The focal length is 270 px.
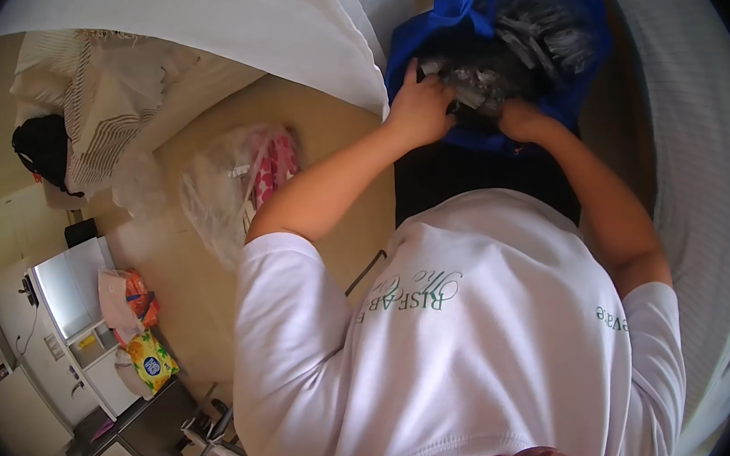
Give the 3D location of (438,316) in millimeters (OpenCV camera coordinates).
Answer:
(52, 62, 180)

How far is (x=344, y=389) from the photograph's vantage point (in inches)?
6.42

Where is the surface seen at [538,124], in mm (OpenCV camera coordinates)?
(236, -140, 296)

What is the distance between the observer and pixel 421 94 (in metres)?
0.350

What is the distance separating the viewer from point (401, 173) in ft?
2.706

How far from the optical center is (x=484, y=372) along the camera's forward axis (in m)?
0.154

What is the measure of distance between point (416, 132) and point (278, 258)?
0.239 m

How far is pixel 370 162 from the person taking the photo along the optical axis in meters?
0.333

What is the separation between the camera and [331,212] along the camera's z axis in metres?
0.330

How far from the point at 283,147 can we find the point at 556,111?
2.173 feet

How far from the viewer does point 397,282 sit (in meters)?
0.210

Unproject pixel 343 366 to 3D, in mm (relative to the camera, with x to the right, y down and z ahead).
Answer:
(-15, 100, 180)

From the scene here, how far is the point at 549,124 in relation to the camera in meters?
0.288

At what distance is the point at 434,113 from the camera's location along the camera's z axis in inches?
13.84
